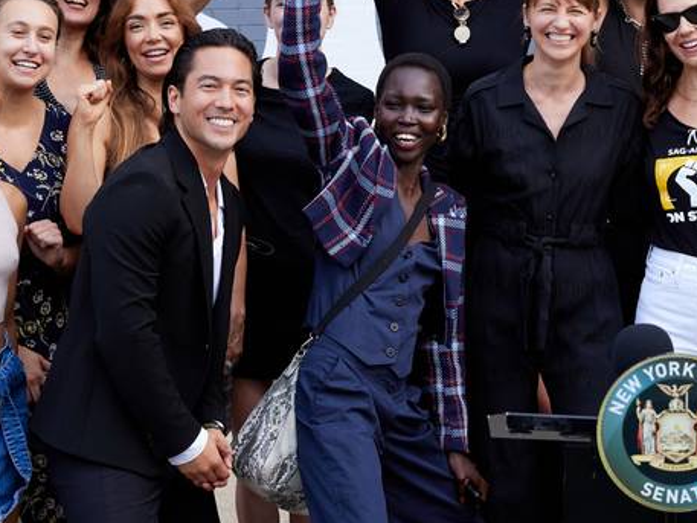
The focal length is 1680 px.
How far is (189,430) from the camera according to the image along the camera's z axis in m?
4.19

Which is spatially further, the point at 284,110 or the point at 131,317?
the point at 284,110

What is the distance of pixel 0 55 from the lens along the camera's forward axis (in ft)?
15.3

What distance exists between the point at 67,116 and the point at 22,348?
0.66 meters

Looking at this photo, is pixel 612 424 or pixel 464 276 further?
pixel 464 276

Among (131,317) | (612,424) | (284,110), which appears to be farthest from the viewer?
(284,110)

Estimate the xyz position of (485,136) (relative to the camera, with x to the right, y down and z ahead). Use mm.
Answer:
(390, -355, 4762)

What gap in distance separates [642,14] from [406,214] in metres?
1.38

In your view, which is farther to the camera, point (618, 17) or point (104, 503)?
point (618, 17)

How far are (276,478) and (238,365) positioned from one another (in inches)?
30.8

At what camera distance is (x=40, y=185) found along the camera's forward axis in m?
4.66

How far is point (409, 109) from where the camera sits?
15.0 ft

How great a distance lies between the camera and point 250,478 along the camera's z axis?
4.64 m

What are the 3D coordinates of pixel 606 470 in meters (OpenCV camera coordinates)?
(0.54, 0.44, 3.50)

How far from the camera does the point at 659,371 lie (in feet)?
11.2

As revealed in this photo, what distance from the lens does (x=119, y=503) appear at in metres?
4.22

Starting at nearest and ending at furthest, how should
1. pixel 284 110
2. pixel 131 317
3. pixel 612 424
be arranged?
pixel 612 424 < pixel 131 317 < pixel 284 110

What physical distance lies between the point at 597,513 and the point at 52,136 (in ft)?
6.25

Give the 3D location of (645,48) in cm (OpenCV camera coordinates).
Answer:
(90, -64, 499)

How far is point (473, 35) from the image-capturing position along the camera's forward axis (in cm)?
510

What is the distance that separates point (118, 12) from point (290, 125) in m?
0.62

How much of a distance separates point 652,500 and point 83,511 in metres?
1.49

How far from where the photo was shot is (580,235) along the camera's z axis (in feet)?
15.5
